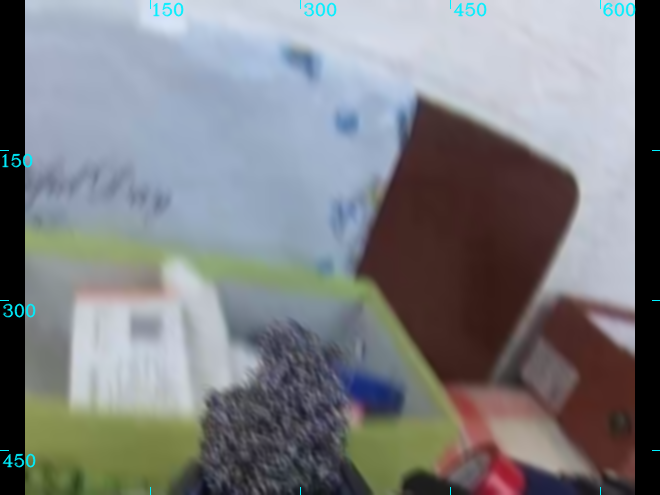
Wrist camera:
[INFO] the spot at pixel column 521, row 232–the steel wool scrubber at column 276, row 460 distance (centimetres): 41
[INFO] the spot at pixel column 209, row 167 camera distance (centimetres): 36
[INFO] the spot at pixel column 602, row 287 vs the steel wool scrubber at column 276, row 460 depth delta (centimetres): 48
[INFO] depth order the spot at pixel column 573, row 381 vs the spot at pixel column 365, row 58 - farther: spot at pixel column 573, row 381
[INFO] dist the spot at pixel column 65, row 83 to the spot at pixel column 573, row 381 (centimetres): 52
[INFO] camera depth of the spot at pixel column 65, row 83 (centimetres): 30
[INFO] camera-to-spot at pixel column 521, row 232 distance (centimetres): 49
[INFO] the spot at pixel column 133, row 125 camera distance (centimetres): 33
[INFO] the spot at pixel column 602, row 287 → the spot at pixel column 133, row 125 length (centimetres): 54
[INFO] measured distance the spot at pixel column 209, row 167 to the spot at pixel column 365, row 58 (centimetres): 14
